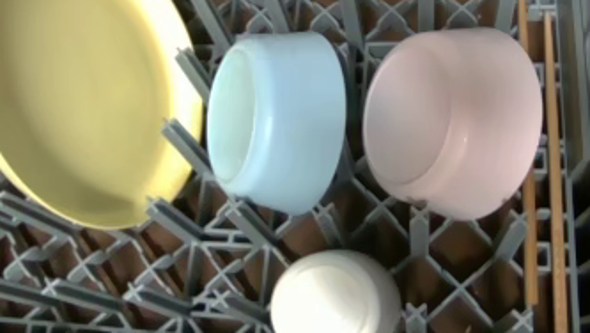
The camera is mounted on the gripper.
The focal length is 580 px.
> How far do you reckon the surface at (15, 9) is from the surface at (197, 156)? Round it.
0.14 meters
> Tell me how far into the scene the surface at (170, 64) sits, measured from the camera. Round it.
0.42 meters
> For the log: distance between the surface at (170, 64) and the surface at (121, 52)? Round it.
0.04 meters
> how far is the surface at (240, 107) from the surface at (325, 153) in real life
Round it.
0.06 meters
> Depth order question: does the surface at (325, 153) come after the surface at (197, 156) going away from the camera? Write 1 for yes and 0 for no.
0
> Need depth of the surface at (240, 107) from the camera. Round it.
0.35 meters
